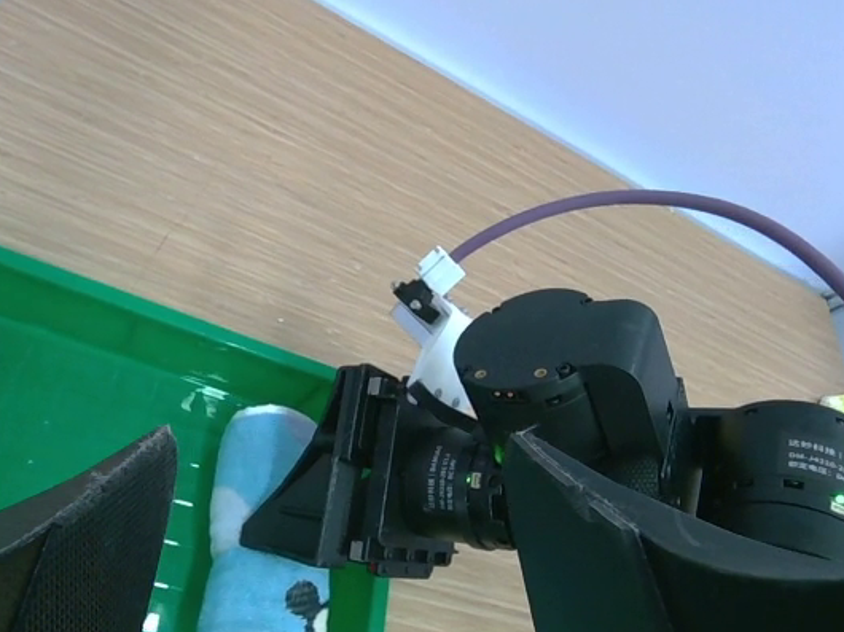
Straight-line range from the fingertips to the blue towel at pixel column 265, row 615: 21 cm.
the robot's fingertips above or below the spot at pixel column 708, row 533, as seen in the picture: Above.
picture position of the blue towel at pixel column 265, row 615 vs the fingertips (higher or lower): Lower.
